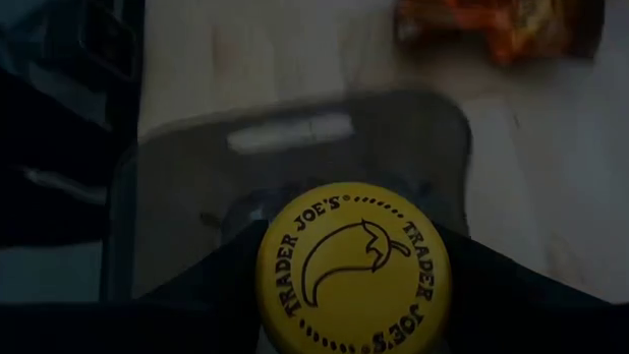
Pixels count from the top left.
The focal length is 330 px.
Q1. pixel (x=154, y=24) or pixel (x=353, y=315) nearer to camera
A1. pixel (x=353, y=315)

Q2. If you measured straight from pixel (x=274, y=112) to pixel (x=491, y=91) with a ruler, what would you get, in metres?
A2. 0.137 meters

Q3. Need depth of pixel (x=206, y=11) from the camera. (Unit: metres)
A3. 0.256 meters

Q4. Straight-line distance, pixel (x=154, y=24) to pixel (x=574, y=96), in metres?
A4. 0.298 meters

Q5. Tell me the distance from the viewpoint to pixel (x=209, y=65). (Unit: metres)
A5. 0.241 meters

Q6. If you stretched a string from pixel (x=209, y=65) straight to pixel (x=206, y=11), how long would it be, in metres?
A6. 0.050 meters

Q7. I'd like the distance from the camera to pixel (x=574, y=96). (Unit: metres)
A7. 0.191 meters

